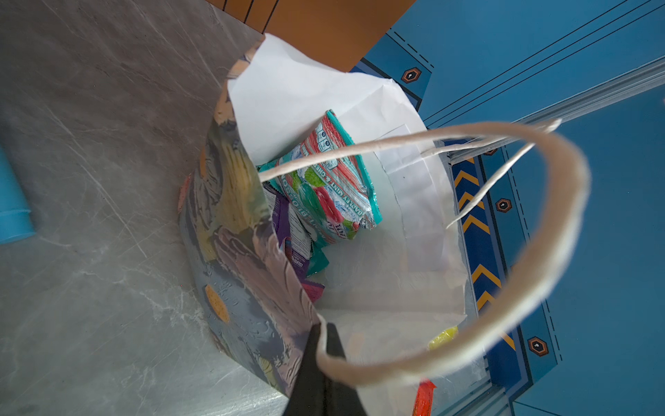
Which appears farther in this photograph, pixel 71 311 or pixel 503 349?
pixel 503 349

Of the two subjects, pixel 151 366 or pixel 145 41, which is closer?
pixel 151 366

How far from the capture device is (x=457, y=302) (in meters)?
0.208

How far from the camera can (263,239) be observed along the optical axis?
109mm

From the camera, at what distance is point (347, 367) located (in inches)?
2.65

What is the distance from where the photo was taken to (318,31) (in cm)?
46.1

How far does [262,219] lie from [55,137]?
31.4 cm

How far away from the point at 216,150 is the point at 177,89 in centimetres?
30.8

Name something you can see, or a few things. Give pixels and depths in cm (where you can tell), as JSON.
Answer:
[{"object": "white cord handle", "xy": [539, 252]}, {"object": "purple packet", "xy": [284, 216], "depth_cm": 28.0}, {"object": "teal packet", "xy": [331, 184], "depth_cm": 23.7}]

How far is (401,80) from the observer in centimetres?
59.0

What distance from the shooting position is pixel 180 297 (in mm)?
287

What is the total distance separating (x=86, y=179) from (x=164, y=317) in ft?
0.558

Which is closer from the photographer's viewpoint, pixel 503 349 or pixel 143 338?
pixel 143 338

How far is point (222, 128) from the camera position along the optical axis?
0.108m

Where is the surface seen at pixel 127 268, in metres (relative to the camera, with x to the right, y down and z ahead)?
(-0.225, 0.069, 0.265)

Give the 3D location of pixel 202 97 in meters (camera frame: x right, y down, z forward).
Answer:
(-0.192, -0.154, 0.361)

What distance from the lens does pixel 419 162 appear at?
0.744 feet

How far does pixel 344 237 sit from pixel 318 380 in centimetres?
21.2
